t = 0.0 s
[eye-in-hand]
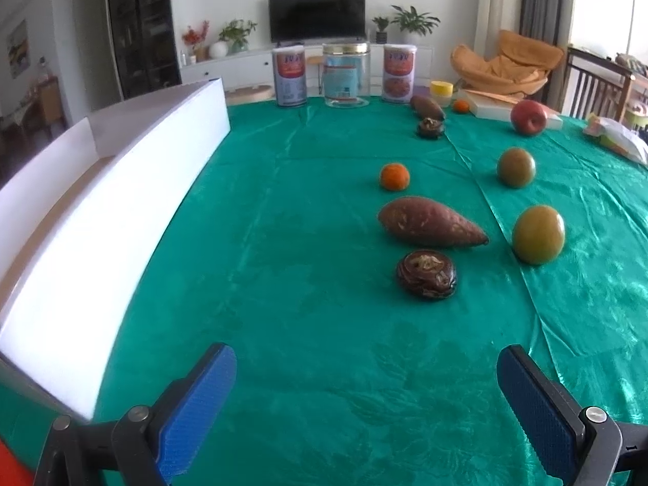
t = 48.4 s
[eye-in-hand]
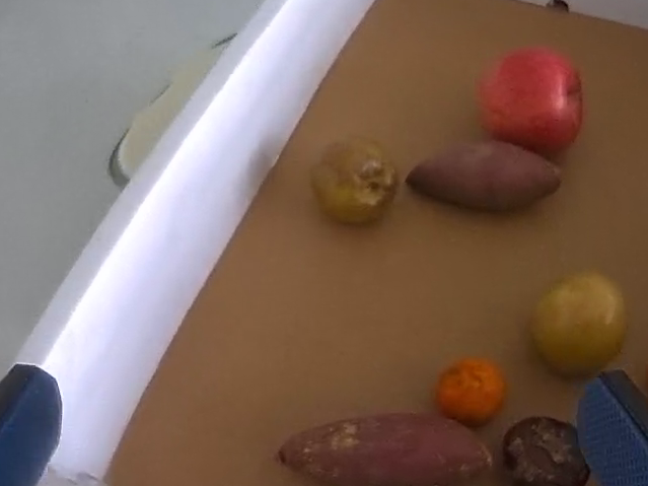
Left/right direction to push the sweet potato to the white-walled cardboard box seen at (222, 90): left.
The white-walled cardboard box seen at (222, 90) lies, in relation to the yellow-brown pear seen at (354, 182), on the left side of it in the image.
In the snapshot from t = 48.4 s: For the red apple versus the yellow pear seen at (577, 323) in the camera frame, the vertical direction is up.
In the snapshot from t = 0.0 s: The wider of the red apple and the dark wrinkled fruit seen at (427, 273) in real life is the red apple.
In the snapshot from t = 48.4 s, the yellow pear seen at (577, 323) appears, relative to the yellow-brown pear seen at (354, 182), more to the right.
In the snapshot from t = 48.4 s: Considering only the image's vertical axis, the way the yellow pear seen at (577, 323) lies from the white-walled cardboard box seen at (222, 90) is down.
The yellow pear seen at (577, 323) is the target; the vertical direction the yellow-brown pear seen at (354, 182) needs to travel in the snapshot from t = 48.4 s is down.
